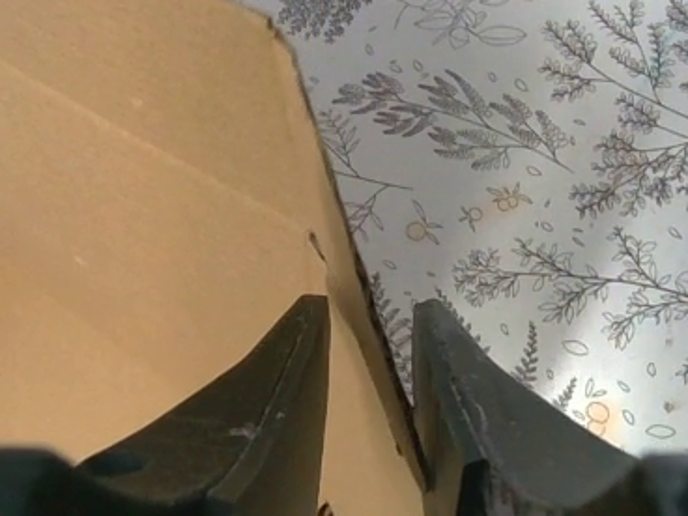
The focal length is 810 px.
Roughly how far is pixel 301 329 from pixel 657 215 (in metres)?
0.236

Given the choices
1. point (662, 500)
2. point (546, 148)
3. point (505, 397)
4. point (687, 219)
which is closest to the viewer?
point (662, 500)

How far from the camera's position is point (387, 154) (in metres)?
0.361

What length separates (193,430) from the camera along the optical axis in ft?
0.278

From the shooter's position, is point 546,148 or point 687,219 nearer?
point 687,219

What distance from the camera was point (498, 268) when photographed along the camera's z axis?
13.44 inches

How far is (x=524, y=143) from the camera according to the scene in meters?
0.337

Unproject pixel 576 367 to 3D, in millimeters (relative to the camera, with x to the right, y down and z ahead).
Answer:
(95, 44, 328)

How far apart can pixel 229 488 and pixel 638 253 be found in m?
0.285

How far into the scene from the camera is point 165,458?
0.076m

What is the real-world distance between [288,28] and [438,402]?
0.312 meters

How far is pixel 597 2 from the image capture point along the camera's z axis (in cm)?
32.4

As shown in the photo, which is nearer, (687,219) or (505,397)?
(505,397)

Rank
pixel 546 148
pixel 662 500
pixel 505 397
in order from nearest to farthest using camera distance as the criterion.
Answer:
1. pixel 662 500
2. pixel 505 397
3. pixel 546 148

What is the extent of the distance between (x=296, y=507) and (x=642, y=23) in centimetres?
28.3

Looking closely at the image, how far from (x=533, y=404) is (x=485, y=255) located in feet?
0.836

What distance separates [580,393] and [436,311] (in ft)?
0.708

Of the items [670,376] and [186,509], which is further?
[670,376]

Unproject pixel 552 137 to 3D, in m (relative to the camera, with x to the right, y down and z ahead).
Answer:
(0.087, -0.050, 0.332)

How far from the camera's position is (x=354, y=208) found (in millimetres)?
367

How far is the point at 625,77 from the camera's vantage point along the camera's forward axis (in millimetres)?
320

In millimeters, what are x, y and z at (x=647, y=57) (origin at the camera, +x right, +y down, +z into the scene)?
(122, -81, 317)

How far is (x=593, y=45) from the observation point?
0.325 metres
